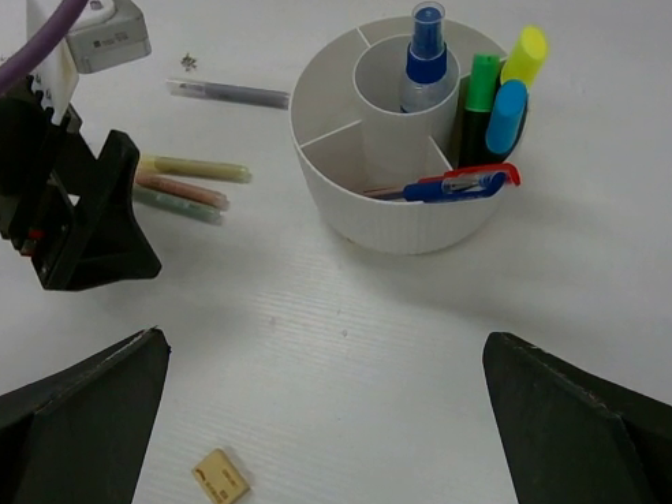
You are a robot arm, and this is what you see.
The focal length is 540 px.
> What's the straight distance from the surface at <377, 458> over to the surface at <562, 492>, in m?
Around 0.253 meters
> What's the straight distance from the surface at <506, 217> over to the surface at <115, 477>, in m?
Around 0.343 meters
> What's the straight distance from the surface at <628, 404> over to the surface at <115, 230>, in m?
Around 0.299 meters
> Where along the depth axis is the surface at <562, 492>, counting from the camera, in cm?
Around 10.0 centimeters
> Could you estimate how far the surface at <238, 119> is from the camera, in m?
Around 0.468 meters
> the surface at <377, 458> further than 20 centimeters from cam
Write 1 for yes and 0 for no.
1
